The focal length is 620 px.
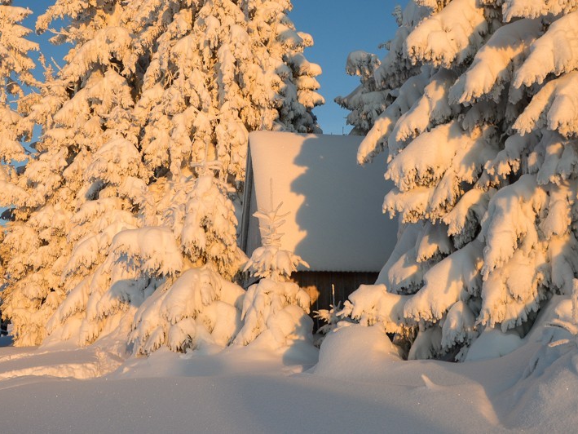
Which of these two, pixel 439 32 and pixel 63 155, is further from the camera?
pixel 63 155

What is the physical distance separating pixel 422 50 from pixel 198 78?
15394 mm

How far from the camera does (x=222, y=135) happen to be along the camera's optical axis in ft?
77.4

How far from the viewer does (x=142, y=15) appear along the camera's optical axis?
85.5ft

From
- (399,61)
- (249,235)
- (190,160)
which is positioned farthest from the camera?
(190,160)

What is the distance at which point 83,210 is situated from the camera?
77.0 ft

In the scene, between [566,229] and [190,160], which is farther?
[190,160]

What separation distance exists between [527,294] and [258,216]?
264 inches

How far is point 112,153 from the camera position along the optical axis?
23.8m

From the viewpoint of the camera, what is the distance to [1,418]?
684 centimetres

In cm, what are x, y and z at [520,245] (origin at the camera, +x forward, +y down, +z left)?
(913, 42, -345)

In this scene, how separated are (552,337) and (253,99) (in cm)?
1982

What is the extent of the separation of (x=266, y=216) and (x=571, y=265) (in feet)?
22.5

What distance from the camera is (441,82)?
11.1 metres

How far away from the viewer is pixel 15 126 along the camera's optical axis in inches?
1110

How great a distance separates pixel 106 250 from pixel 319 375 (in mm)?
14880

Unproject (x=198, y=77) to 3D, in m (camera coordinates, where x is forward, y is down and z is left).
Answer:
(24.28, -5.46, 3.53)

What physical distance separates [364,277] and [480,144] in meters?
6.65

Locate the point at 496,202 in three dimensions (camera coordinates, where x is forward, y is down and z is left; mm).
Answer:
(9150, -212, -3096)

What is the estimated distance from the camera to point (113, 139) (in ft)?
79.4

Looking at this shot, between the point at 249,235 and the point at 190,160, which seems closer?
the point at 249,235

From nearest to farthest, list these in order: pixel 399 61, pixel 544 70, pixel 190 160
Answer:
1. pixel 544 70
2. pixel 399 61
3. pixel 190 160

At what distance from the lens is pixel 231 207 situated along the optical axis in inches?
588
